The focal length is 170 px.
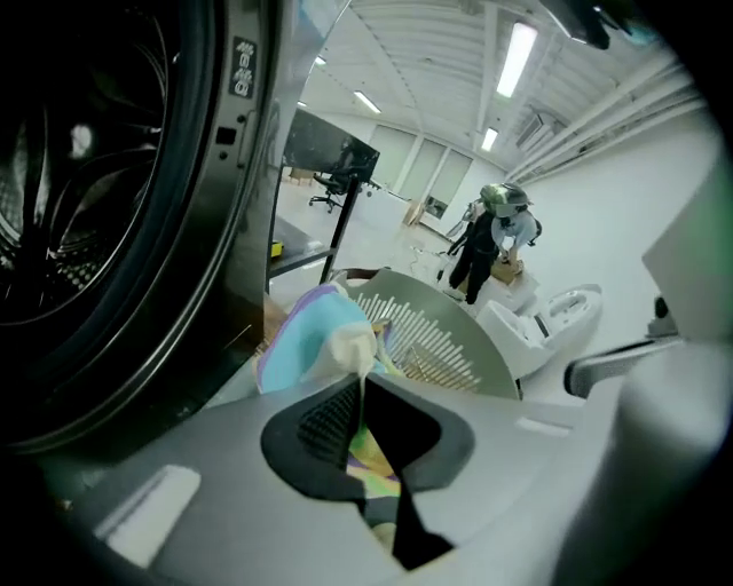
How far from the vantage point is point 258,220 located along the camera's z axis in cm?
20.5

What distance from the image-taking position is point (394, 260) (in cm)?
208.3

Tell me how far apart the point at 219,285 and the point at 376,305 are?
0.995 feet

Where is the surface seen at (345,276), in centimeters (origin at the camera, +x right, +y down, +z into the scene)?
(-2.8, -2.4, 28.4)

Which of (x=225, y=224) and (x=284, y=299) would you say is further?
(x=284, y=299)

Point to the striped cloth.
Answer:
[305,339]

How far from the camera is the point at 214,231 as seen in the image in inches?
6.00

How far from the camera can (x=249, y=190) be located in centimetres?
16.2

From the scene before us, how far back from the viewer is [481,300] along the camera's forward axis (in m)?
1.669

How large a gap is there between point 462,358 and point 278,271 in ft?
2.153

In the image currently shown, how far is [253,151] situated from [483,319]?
140.5 cm

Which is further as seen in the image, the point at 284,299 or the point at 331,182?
the point at 331,182

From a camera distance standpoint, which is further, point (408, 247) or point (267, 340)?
point (408, 247)

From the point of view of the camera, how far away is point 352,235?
7.402 ft

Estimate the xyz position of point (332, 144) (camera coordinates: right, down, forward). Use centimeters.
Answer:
(-8.8, -43.7, 42.0)

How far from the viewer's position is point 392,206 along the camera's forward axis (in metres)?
2.806

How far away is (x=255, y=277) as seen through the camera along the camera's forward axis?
0.266 metres

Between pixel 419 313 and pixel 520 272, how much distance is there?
207.5cm
